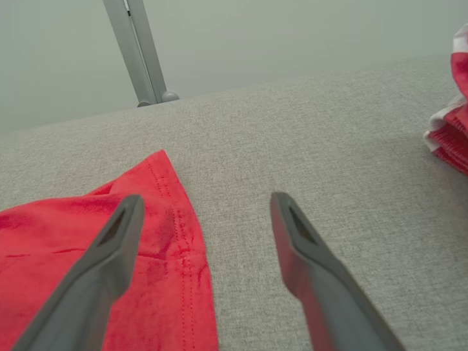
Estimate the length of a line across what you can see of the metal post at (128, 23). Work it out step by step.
Physical size ≈ 7.3 cm
Opposite edges: (113, 29), (147, 17)
Apparent size = √((147 − 113)² + (29 − 17)²) = 36 px
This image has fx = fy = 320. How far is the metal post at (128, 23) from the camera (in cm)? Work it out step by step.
Distance = focal length × physical size ÷ apparent size = 320 × 7.3 ÷ 36 = 64.9 cm
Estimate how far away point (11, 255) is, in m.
0.190
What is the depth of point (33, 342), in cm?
6.0
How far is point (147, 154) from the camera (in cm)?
31.1
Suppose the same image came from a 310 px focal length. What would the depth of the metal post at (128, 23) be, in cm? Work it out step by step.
Distance = focal length × physical size ÷ apparent size = 310 × 7.3 ÷ 36 = 62.9 cm
